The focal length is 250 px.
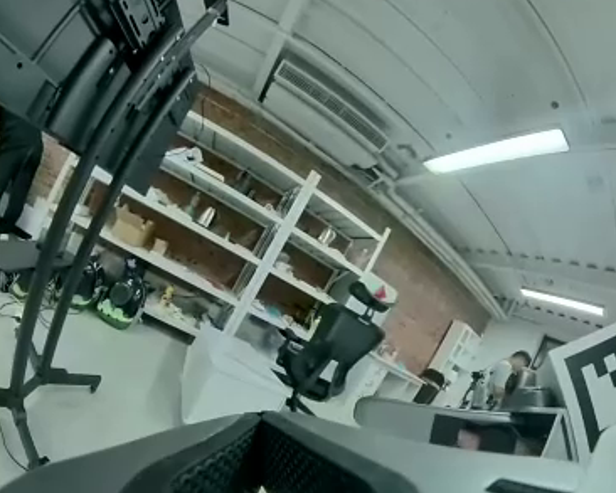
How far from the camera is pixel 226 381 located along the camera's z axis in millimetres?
1122

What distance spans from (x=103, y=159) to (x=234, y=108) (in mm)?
2482

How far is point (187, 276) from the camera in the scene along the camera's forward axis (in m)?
2.042

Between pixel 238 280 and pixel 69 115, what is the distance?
247.1 cm

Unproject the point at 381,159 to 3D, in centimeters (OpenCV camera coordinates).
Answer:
(85.7, -101.9, 298.7)

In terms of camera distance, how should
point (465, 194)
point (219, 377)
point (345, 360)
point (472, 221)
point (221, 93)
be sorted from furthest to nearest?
point (472, 221), point (465, 194), point (221, 93), point (345, 360), point (219, 377)

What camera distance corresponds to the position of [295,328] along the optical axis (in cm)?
251.2

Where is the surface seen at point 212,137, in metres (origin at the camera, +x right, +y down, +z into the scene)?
(-0.886, -1.099, 2.336)

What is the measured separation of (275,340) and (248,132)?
2.413m

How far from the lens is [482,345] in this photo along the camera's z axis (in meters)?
4.600

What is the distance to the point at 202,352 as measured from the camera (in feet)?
4.647

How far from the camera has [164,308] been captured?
6.735 feet

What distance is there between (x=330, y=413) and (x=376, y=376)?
92.7 centimetres

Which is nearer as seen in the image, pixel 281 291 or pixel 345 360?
pixel 345 360

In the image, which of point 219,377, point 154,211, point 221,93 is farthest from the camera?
point 221,93

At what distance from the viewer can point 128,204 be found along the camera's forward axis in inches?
92.82

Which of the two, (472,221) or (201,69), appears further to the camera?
(472,221)

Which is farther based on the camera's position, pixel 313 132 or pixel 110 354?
pixel 313 132

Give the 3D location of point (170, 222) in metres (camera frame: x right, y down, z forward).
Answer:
(-1.478, -0.298, 2.544)

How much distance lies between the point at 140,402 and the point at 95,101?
1.398m

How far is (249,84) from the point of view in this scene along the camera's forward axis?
110.57 inches

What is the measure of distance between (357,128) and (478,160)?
115.9cm

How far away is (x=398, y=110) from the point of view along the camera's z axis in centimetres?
245.4
